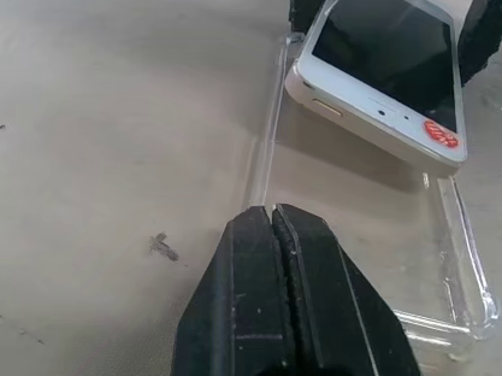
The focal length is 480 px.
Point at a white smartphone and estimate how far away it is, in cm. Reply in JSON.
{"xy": [374, 70], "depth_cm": 14.6}
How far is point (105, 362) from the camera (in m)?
0.085
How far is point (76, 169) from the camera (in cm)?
11.6
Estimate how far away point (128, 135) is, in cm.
12.8
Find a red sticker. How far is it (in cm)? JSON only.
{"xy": [444, 136], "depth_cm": 13.3}
